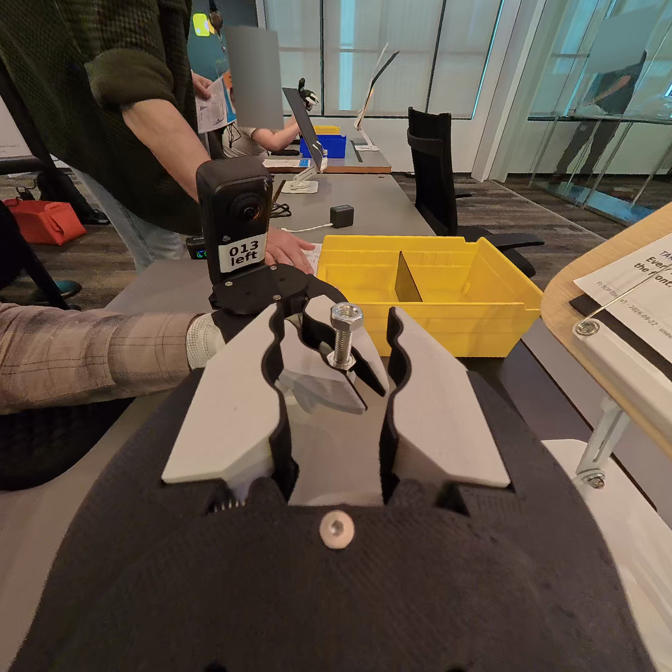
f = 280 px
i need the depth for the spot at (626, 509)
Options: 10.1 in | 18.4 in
10.1 in
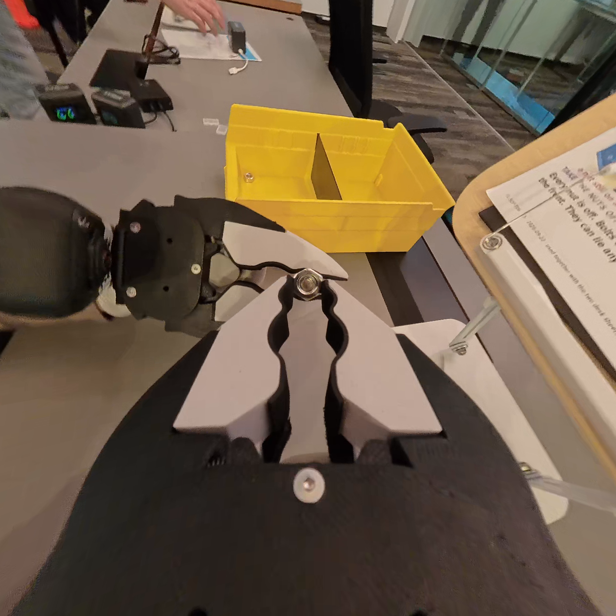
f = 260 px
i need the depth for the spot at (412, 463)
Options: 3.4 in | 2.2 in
2.2 in
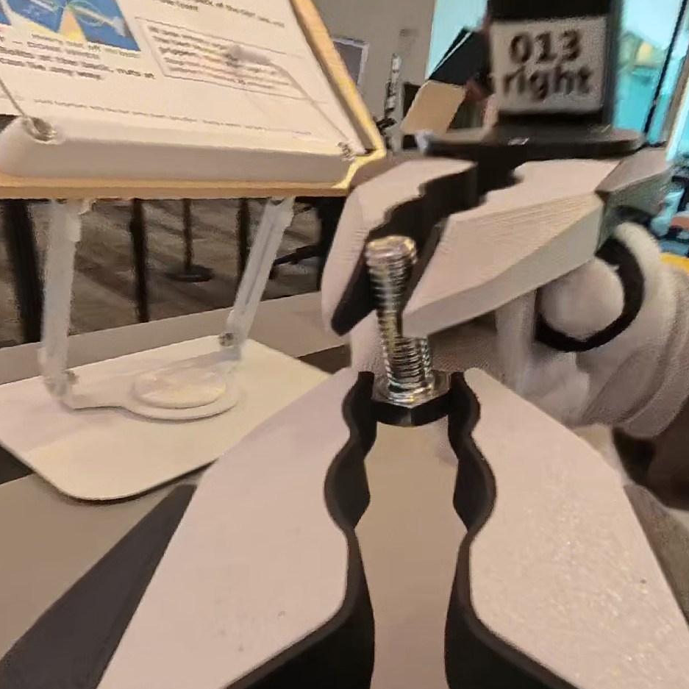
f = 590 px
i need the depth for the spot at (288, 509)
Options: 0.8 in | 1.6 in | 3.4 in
3.4 in
